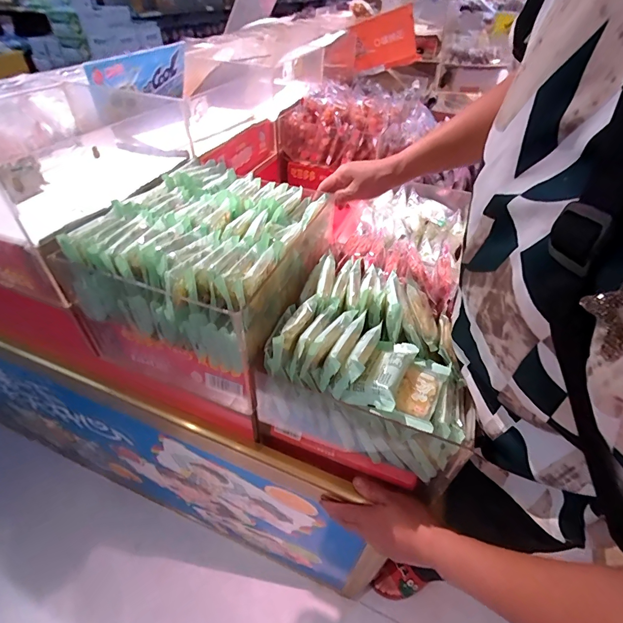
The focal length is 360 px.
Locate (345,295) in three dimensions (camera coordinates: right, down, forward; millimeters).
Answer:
(43, -21, 444)

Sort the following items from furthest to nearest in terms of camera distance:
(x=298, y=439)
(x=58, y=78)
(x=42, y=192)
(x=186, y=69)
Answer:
(x=186, y=69) > (x=58, y=78) > (x=298, y=439) > (x=42, y=192)

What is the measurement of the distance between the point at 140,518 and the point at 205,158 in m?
1.066

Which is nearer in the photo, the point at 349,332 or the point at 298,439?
the point at 349,332

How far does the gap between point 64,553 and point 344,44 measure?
1.768 m

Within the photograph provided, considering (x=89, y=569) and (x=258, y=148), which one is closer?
(x=258, y=148)

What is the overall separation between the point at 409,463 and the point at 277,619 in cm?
83.1

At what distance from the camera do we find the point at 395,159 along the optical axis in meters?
0.512

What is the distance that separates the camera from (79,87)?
62.3 cm

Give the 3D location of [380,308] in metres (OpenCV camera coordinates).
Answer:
(0.084, -0.004, 0.432)

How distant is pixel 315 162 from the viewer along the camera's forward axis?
87.1 cm

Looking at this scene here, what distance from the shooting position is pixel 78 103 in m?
0.644

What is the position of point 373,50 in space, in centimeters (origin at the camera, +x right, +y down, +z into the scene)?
(19.7, -82.8, 113.1)

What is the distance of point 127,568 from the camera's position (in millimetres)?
1022

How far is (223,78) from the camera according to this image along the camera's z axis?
33.49 inches

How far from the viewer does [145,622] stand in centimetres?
94.6

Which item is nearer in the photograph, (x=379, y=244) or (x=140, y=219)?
(x=140, y=219)

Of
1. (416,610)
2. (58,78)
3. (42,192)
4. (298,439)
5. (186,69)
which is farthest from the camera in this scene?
(416,610)

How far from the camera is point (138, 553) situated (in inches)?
41.15

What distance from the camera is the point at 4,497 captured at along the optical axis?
3.557 feet

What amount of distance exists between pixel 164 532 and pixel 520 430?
111.2 cm

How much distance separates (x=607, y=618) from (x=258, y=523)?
72.6cm

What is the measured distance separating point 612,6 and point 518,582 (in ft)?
1.296
